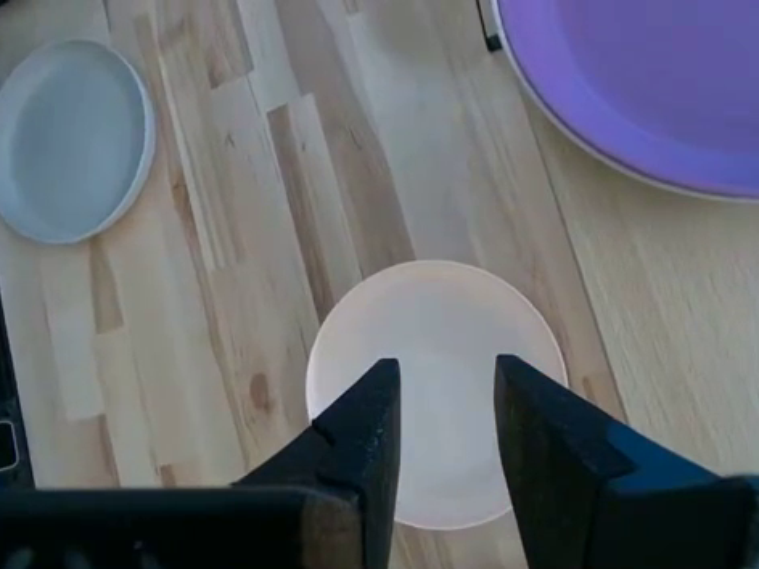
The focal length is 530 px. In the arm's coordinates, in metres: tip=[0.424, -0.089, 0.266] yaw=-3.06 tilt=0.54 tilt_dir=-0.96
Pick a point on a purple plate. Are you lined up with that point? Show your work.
Purple plate: at (734, 95)
Where the gripper would land: (528, 356)
Offset right in the picture ≈ 0.091 m
Offset up in the picture ≈ 0.106 m
Picture right, in the arm's axes = (cos(yaw), sin(yaw)) = (cos(-3.06), sin(-3.06)) = (-0.997, -0.082)
Picture up, in the arm's axes = (-sin(yaw), cos(yaw)) = (0.082, -0.997)
Move = offset right * picture right + offset up * picture up = 0.091 * (-0.997, -0.082) + 0.106 * (0.082, -0.997) = (-0.082, -0.113) m
Target = tip + move = (0.424, -0.089) + (-0.082, -0.113) = (0.342, -0.202) m
Length of the move = sqrt((-0.082)^2 + (-0.113)^2) = 0.140 m
Lined up (within 0.02 m)? 0.140 >= 0.02, so no
